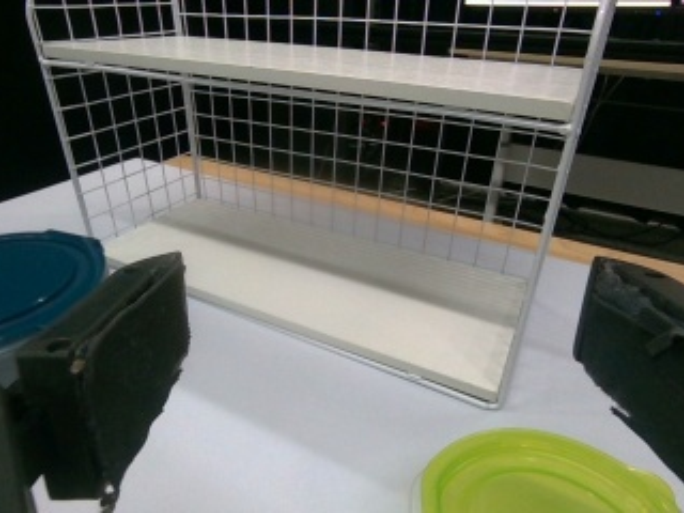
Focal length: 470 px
1. Which one is more in the foreground, pixel x=407, y=385 or pixel x=467, y=456?
Pixel x=467, y=456.
2. Is pixel x=529, y=422 less than 10 cm away from where the picture was taken? True or false?
False.
3. Report the depth value at pixel x=75, y=405. Measure in cm.
About 6.0 cm.
4. How far into the scene is pixel x=584, y=396, counting from the camera? Measure in cm.
About 32.1 cm.
5. How far away does pixel x=548, y=285 sit from the point where this was shot? Measure in cm.
About 44.1 cm.
